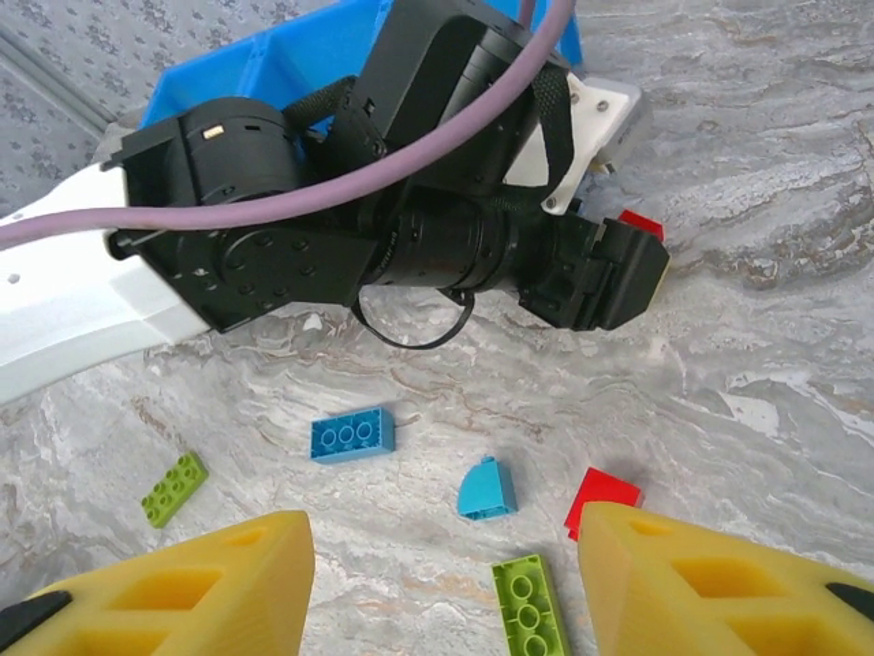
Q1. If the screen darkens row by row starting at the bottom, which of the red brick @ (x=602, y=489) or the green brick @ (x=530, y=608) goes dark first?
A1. the green brick

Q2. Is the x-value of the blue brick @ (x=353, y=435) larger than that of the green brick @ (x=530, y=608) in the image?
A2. no

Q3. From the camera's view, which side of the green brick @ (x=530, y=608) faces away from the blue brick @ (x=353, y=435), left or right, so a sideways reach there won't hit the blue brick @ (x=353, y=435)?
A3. right

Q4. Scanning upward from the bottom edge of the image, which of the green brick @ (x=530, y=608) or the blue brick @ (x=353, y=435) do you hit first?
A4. the green brick

